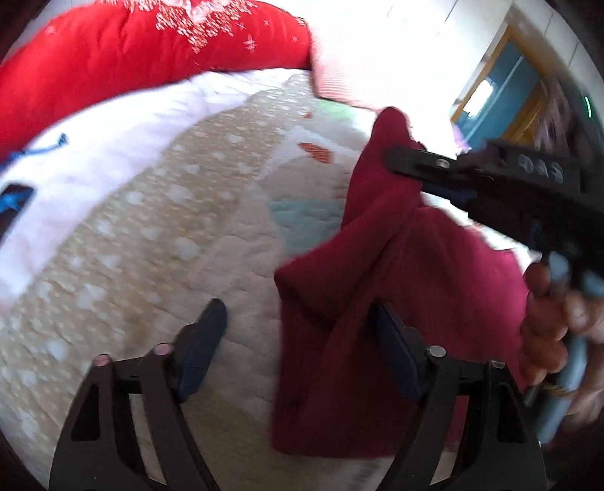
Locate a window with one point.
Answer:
[490, 91]

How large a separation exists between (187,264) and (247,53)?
435 millimetres

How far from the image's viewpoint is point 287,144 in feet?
0.802

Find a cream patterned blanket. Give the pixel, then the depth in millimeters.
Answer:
[169, 246], 127 millimeters

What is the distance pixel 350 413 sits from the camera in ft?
0.305

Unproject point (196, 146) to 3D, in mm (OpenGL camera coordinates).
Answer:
(-94, 93, -184)

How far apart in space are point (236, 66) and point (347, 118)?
24.8 cm

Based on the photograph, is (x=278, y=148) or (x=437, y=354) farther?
(x=278, y=148)

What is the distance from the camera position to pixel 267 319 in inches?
4.90

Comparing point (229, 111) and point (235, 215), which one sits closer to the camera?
point (235, 215)

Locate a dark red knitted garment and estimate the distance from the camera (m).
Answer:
(358,302), 0.115 m

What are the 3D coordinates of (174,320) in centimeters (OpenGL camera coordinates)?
(-6.4, -3.7, -10.4)

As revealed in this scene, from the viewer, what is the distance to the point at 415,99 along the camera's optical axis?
0.401 meters

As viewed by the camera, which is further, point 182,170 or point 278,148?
point 278,148

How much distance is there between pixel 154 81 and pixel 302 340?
38.5 cm

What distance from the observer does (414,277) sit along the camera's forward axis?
16.3 cm

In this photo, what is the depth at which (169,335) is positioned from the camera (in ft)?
0.320

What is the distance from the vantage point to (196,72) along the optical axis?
0.282 metres

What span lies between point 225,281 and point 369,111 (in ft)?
1.528

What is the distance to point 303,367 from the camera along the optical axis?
0.355ft
